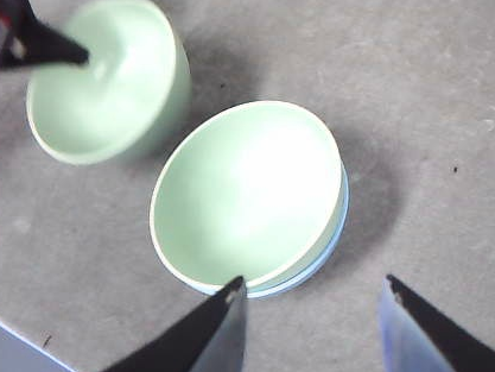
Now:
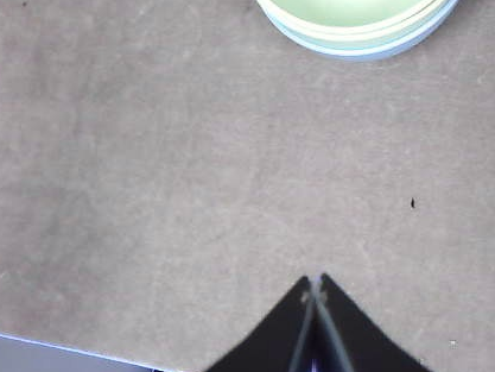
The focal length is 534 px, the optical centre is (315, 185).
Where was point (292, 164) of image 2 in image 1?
hidden
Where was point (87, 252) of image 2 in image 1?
hidden
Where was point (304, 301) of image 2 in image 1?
on the gripper
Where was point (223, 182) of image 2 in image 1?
[355, 308]
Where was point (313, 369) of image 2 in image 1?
on the gripper
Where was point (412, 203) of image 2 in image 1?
out of view
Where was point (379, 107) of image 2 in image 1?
out of view
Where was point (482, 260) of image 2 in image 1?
out of view
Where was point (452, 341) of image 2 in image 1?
out of view
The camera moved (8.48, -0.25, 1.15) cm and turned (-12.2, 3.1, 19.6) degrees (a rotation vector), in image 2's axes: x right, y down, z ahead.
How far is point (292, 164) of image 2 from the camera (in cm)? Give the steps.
Same point in image 1: hidden, so can't triangulate
Depth ≈ 36.1 cm
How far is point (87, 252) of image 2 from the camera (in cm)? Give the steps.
Same point in image 1: hidden, so can't triangulate
Depth ≈ 38.6 cm
